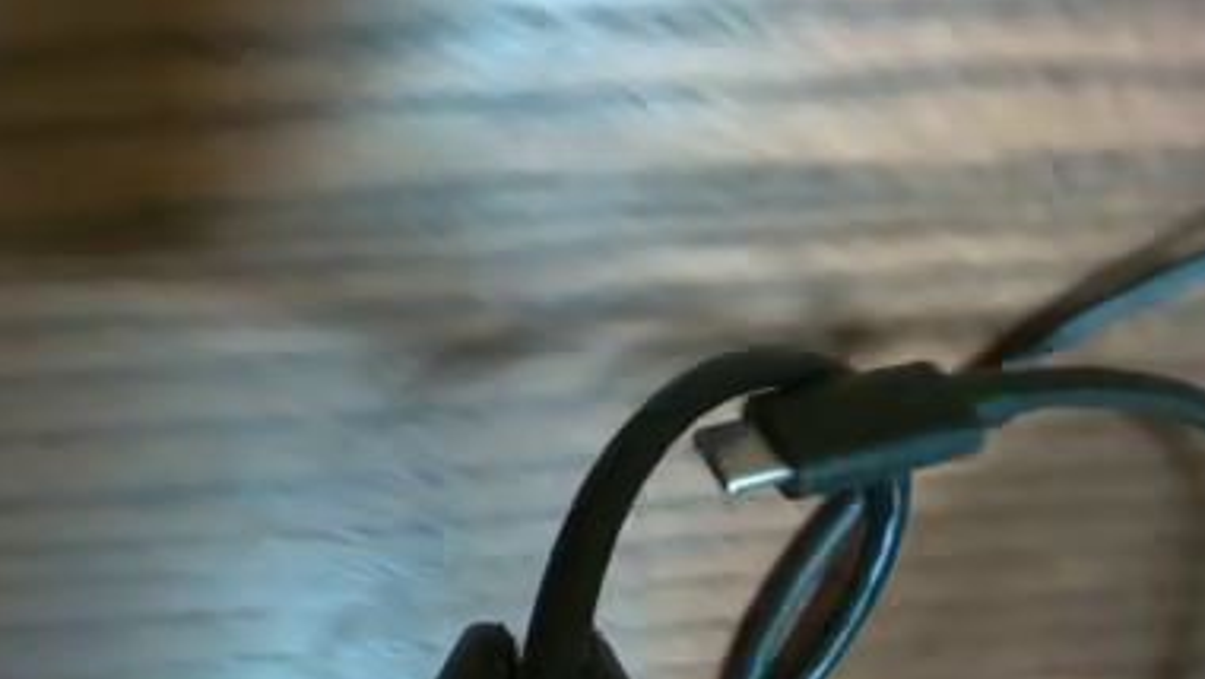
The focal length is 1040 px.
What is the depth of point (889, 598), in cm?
14.5
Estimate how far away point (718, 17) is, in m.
0.11
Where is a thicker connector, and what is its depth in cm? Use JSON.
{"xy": [838, 436], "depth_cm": 10.7}
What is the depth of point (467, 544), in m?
0.13
